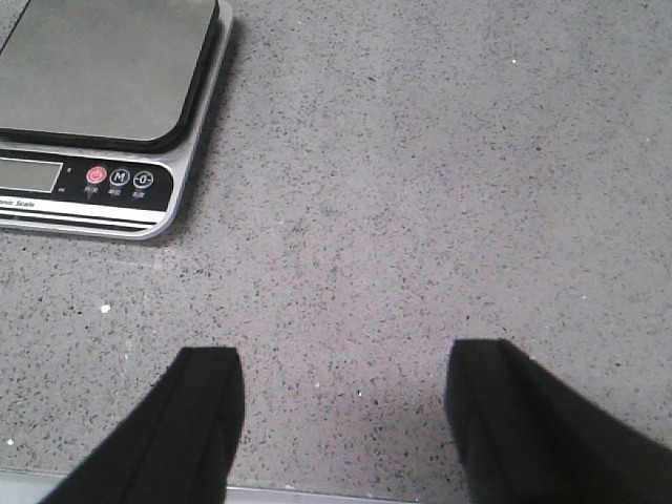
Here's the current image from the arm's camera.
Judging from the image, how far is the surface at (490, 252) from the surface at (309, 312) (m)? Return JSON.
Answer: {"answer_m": 0.115}
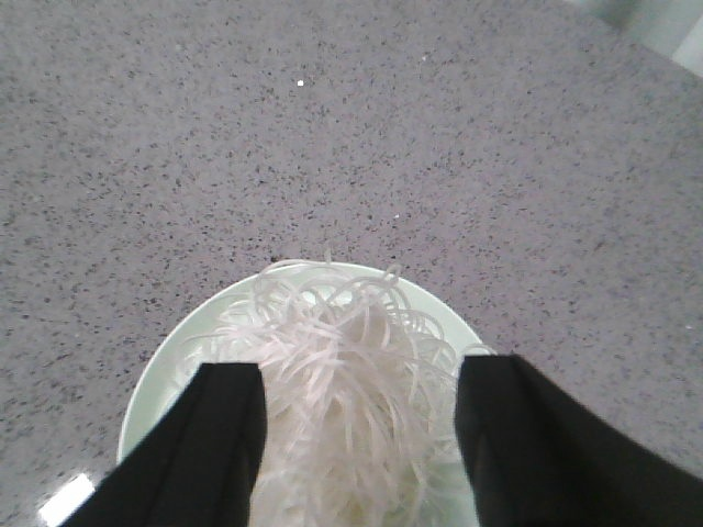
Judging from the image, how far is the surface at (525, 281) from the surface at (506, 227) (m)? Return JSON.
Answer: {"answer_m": 0.038}
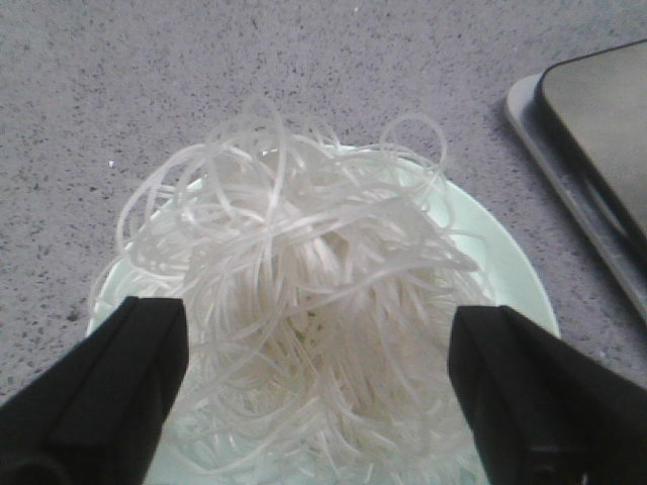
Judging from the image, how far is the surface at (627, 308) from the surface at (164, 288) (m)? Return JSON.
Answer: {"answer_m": 0.197}
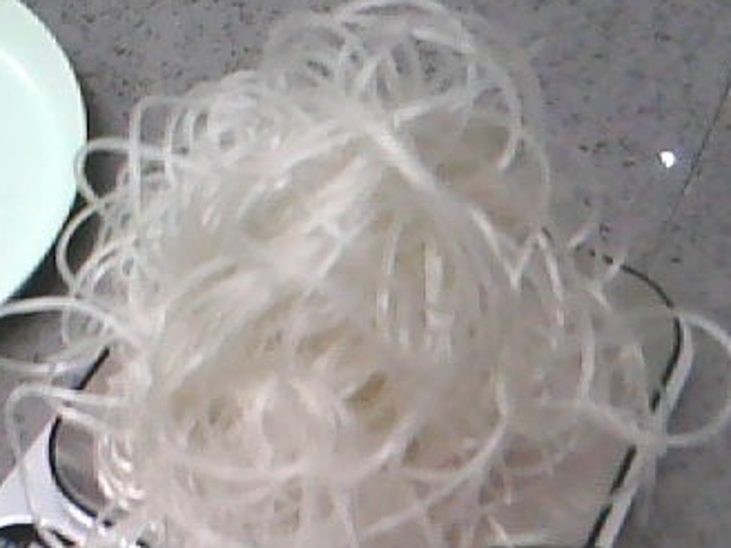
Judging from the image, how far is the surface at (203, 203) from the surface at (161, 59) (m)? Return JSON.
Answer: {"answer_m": 0.182}
